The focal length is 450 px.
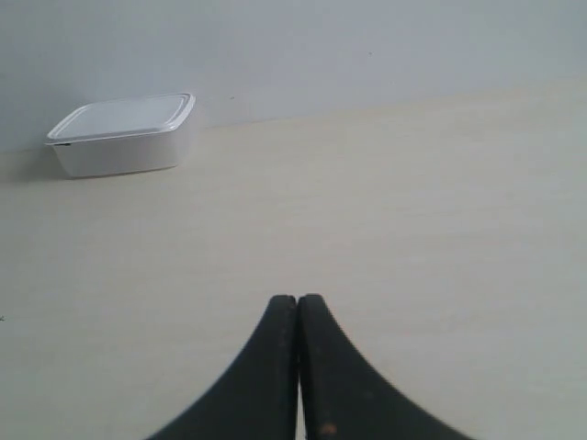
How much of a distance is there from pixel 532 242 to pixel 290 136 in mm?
357

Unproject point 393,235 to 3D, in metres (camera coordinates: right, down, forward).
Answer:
(0.095, 0.015, 0.432)

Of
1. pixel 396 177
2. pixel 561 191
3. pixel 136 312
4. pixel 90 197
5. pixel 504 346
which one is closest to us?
pixel 504 346

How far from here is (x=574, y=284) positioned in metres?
0.354

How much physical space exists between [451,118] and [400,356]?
405 millimetres

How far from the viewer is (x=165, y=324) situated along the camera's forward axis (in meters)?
0.381

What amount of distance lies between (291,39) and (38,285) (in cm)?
44.2

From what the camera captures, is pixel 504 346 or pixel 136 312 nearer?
pixel 504 346

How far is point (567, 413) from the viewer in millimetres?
275

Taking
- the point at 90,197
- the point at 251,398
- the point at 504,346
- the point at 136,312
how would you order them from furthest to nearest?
the point at 90,197 → the point at 136,312 → the point at 504,346 → the point at 251,398

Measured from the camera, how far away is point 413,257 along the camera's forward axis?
40.3 cm

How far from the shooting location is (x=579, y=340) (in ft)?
1.032

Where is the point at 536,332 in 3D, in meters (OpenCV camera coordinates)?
(0.170, 0.078, 0.324)

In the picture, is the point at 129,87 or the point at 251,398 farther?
the point at 129,87

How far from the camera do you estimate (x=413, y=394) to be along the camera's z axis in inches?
11.75

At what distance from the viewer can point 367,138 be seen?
61.0cm

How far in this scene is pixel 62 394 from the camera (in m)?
0.339

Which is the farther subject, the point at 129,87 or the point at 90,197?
the point at 129,87

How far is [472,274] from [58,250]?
0.419 metres

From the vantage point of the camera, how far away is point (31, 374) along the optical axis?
0.359 meters

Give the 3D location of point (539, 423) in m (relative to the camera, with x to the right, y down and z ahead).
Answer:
(0.144, 0.119, 0.273)

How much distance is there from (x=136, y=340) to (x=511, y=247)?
325 millimetres

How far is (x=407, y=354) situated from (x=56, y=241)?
0.398 metres
